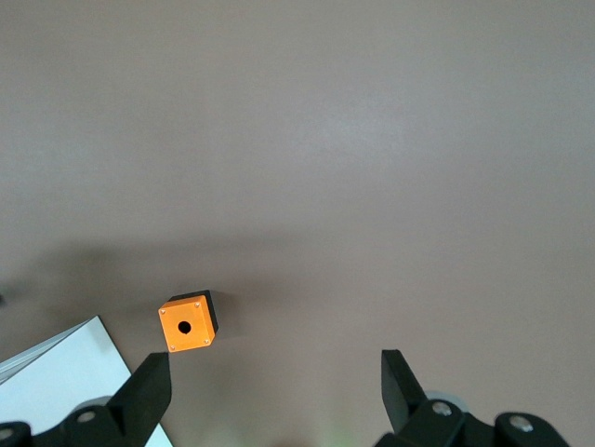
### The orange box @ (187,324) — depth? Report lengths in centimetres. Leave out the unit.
60.5

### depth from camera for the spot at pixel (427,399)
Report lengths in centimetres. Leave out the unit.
11.3

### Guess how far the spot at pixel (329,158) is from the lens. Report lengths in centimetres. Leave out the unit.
61.4

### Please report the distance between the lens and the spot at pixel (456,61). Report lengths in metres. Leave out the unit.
0.588

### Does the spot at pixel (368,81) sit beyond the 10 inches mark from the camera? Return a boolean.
True

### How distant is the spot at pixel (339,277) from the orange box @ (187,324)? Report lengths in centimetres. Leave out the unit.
27.4

